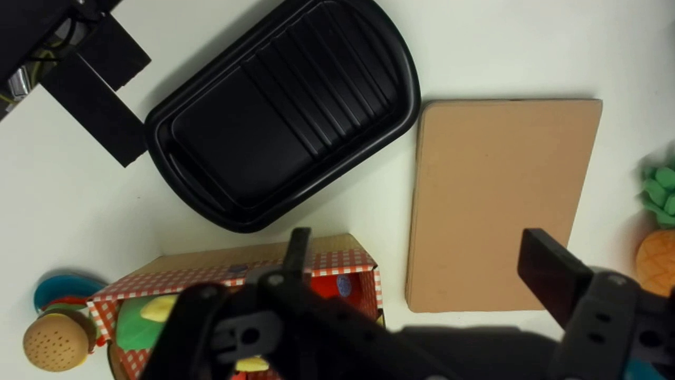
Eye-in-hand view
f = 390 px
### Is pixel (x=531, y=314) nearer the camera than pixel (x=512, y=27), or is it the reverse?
pixel (x=512, y=27)

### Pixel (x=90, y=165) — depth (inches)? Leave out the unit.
16

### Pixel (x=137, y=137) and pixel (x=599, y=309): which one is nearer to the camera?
pixel (x=599, y=309)

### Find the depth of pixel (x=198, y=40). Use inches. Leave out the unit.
14

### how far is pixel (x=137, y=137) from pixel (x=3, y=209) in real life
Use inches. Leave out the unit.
7

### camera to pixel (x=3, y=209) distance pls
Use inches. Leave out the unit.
16

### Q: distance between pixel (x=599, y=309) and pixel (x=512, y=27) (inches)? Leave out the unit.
13

